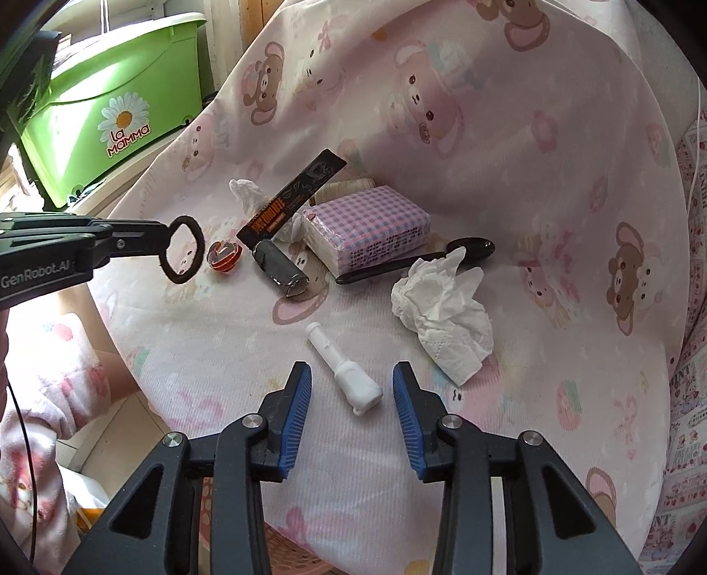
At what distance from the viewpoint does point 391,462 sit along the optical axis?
0.101 metres

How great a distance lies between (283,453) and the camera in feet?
0.215

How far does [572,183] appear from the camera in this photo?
132 millimetres

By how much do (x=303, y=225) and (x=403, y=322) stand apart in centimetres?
9.3

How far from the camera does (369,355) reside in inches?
5.43

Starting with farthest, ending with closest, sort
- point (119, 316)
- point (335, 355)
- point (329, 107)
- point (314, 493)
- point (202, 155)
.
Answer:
1. point (202, 155)
2. point (329, 107)
3. point (119, 316)
4. point (335, 355)
5. point (314, 493)

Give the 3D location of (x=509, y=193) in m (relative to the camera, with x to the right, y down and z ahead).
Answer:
(0.109, -0.067, 0.163)

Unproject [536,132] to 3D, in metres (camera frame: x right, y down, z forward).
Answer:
(0.115, -0.100, 0.124)

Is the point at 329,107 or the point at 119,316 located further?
the point at 329,107

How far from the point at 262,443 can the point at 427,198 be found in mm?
193

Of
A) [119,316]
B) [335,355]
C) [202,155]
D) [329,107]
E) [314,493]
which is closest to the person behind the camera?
[314,493]

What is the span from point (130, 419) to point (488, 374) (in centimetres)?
76.0

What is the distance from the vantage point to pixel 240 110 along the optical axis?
0.764ft

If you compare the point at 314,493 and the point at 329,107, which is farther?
the point at 329,107

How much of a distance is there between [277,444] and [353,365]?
0.060 m

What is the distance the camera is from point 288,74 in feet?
0.651

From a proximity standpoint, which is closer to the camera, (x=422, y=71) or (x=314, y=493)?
(x=314, y=493)

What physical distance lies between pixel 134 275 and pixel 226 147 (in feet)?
0.546

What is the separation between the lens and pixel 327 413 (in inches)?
4.64

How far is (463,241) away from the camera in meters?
0.183

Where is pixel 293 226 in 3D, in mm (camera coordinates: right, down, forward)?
(-42, -43, 186)

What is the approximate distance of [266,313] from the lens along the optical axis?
0.156 metres

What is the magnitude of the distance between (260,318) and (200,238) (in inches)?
2.53
